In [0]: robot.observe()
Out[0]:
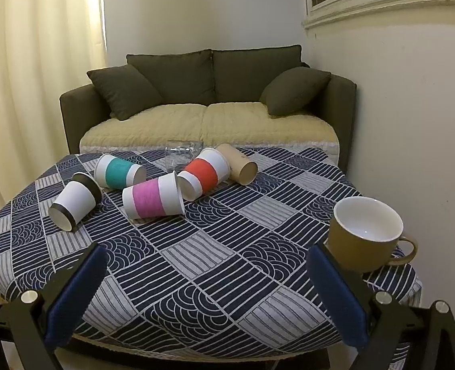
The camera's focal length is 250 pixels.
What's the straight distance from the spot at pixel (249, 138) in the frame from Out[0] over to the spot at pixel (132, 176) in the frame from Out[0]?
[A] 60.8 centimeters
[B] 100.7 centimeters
[A]

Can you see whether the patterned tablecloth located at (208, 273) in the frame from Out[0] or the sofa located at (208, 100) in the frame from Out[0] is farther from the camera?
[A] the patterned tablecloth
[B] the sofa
[B]

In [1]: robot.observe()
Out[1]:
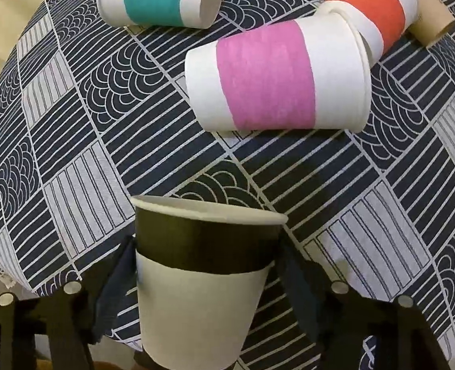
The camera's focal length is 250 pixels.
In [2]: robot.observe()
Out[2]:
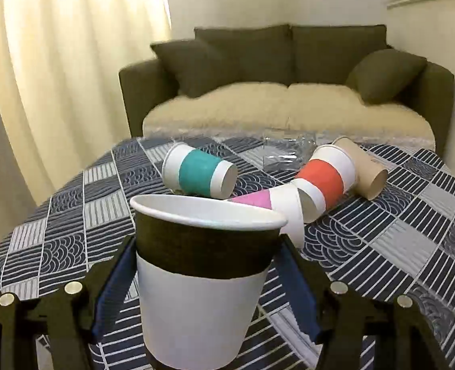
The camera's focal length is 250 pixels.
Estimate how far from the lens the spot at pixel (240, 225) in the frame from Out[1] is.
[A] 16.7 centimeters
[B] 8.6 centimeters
[B]

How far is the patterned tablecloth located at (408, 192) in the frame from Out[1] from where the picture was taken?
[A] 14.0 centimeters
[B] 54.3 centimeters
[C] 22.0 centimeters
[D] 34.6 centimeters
[A]

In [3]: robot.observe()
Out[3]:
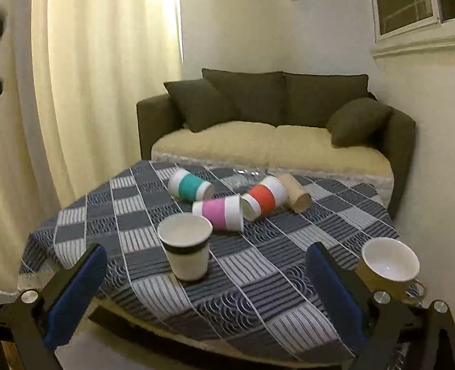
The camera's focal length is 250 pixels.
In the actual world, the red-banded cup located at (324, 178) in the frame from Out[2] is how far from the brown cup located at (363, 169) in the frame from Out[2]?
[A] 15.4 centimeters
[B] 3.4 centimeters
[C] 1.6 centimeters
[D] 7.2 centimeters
[D]

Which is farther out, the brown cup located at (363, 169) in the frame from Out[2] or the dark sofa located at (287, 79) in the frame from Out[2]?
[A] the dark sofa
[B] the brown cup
[A]

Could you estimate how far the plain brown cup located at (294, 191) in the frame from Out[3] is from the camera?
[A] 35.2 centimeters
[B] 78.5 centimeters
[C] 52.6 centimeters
[C]

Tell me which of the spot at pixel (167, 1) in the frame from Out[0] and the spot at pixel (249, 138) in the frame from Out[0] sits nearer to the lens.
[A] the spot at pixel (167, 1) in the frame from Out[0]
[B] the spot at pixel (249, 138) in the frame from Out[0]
[B]

